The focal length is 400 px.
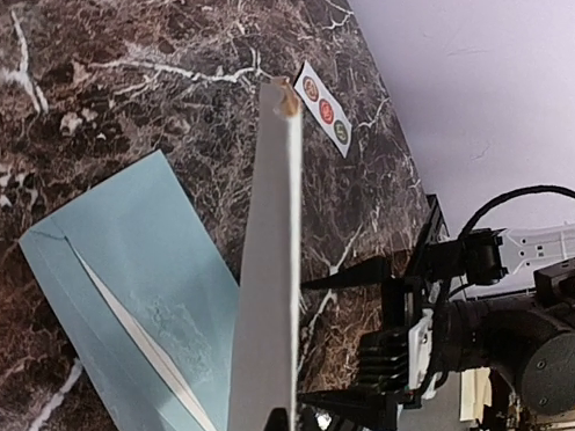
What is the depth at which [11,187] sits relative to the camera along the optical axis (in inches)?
6.76

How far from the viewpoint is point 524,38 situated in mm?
600

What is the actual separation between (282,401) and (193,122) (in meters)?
0.240

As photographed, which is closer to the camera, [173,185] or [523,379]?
[523,379]

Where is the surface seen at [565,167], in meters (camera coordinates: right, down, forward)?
(0.551, -0.094, 0.654)

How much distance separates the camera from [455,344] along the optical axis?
0.266 meters

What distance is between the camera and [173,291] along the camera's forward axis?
0.243 meters

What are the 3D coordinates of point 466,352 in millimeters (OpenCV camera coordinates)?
(133, 102, 264)

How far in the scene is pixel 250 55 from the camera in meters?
0.370

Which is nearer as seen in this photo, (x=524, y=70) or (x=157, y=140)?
(x=157, y=140)

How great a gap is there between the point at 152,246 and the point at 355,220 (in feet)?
0.945

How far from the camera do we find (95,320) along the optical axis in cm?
19.6

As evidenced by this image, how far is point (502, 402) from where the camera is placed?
2917 millimetres

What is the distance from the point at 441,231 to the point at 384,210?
30.0cm

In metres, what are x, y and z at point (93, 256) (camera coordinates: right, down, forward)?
(-0.108, 0.023, 0.203)

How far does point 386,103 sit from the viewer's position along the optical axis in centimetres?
67.8

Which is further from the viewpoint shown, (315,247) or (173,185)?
(315,247)

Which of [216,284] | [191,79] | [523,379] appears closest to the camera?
[523,379]

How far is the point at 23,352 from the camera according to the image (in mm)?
159

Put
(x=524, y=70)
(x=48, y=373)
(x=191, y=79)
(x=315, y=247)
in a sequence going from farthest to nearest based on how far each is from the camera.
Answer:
(x=524, y=70) → (x=315, y=247) → (x=191, y=79) → (x=48, y=373)

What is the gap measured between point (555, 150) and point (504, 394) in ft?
10.642

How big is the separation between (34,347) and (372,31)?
77.9cm

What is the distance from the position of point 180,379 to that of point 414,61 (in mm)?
713
